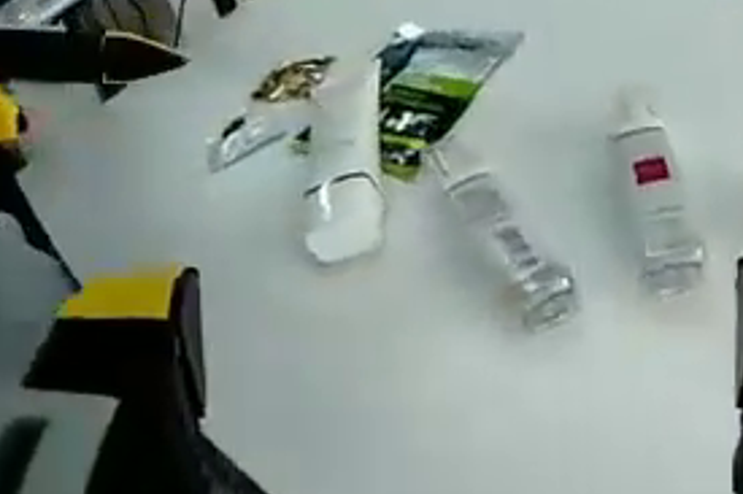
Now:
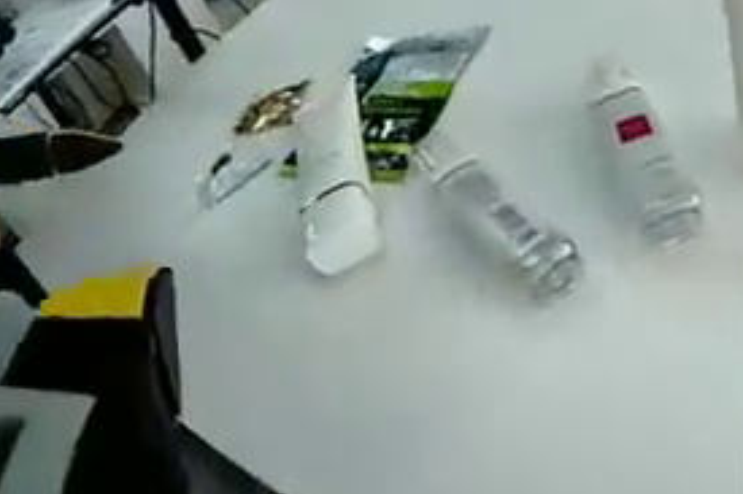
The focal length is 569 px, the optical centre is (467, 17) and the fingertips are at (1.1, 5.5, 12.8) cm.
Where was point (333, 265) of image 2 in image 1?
[332, 254]
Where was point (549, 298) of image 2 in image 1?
[540, 326]
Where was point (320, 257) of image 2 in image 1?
[319, 244]
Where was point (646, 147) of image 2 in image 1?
[660, 191]
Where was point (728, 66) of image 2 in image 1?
out of view
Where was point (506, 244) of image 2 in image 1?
[507, 266]
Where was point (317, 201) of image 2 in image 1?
[325, 186]
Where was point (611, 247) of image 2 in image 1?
[612, 284]
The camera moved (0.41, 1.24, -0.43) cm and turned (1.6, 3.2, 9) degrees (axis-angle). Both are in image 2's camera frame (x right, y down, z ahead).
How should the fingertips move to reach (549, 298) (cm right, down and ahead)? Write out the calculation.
Same point in image 1: (540, 326)
Lens distortion: too large to triangulate
Depth ≈ 21.5 cm
Right of the camera ≈ 3.5 cm
Down from the camera ≈ 11.7 cm
From the fingertips = (right, down, depth) − fingertips = (3.5, 11.7, 21.5) − (1.1, 5.5, 12.8) = (2.4, 6.2, 8.7) cm
If I closed now, would that point be between the fingertips? no
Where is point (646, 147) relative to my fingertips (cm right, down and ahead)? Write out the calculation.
Same point in image 1: (660, 191)
Lens distortion: too large to triangulate
Depth ≈ 23.5 cm
Right of the camera ≈ 7.8 cm
Down from the camera ≈ 5.6 cm
From the fingertips = (right, down, depth) − fingertips = (7.8, 5.6, 23.5) − (1.1, 5.5, 12.8) = (6.7, 0.1, 10.7) cm
If I closed now, would that point be between the fingertips? no
